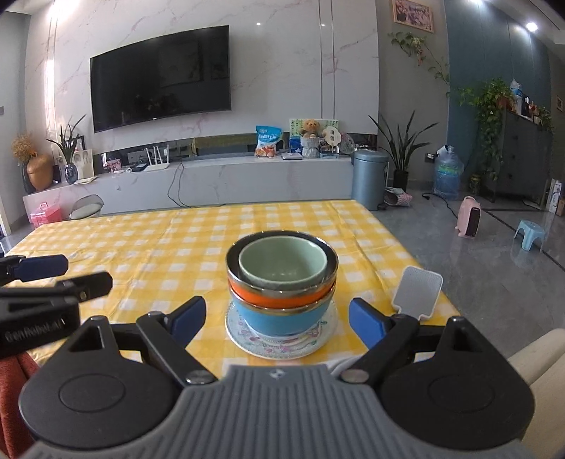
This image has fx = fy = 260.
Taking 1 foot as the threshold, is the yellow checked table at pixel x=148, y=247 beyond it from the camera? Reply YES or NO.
YES
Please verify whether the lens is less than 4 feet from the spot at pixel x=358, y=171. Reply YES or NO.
NO
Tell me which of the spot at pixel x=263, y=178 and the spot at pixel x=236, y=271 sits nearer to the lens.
spot at pixel x=236, y=271
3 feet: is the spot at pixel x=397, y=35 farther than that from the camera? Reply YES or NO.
YES
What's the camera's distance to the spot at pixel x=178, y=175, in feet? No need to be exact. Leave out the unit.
6
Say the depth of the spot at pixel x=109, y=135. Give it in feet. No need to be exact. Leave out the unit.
6
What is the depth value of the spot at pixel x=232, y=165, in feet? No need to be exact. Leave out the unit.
6
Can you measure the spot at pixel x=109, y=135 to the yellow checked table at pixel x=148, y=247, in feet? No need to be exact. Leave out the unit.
6
